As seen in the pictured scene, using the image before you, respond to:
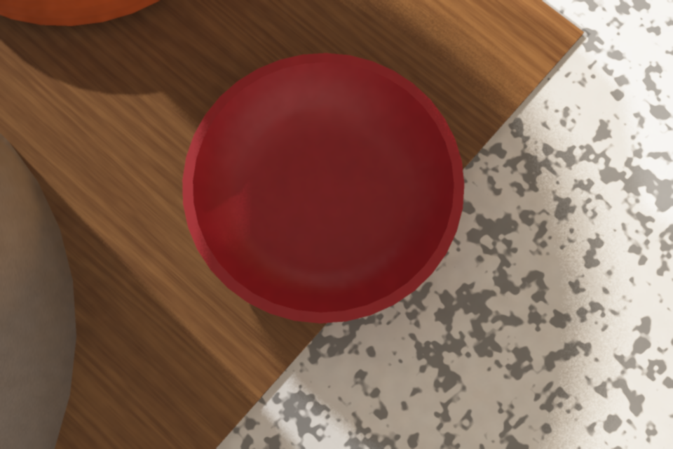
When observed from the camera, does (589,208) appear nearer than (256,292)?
No

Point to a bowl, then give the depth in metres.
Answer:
(323, 188), 0.254 metres

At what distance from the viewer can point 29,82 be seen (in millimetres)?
267

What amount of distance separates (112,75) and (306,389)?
11.7 cm

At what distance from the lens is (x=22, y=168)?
24.5 centimetres

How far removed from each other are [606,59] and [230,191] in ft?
0.42

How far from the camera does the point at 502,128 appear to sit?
265mm

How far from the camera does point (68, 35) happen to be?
0.889ft

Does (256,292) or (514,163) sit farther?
(514,163)

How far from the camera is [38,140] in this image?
262 millimetres

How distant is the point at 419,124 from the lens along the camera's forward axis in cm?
24.8

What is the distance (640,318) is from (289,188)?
112 mm

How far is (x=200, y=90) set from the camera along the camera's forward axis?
0.873 feet

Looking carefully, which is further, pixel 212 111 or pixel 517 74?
pixel 517 74

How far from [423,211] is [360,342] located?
43mm

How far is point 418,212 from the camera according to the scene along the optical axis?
24.8cm

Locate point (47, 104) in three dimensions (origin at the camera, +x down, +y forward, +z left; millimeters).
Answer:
(-38, 265, 92)

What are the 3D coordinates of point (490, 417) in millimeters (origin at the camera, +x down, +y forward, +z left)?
(56, 243, -45)
